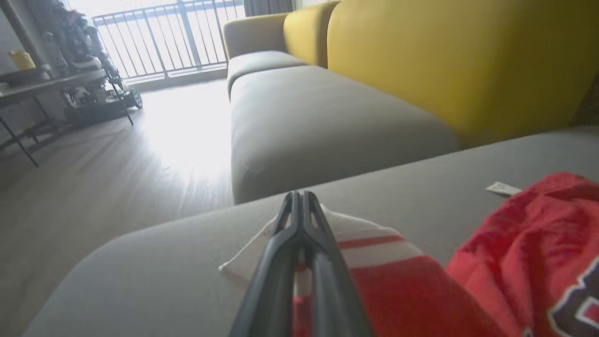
From the camera, how far is the spot at (197,223)? Roughly is fine. Spell it out.
=> thirty-two centimetres
How far does the spot at (156,164) sit from the spot at (195,168)? Roughly is fine. Spell it out.
=> twenty-nine centimetres
Need to know if the spot at (524,156) is further from the camera than the spot at (156,164).
=> no
Which is the far one, the spot at (426,135) or the spot at (195,168)?
=> the spot at (195,168)
Can you tell how far the spot at (192,156) is from the camera? Roughly is fine. Spell it out.
=> one hundred thirty-four centimetres
Tell me the distance from the camera to the spot at (451,292). Roughly is fine. Spell it out.
=> sixteen centimetres
Compute the norm of the vector from the spot at (524,156) to the spot at (451,292). Roughly is fine. Spell it out.
=> thirty-four centimetres
Now find how far the spot at (426,135) is from the spot at (197,223). Roughly is fine. Spell it out.
=> fifty-five centimetres
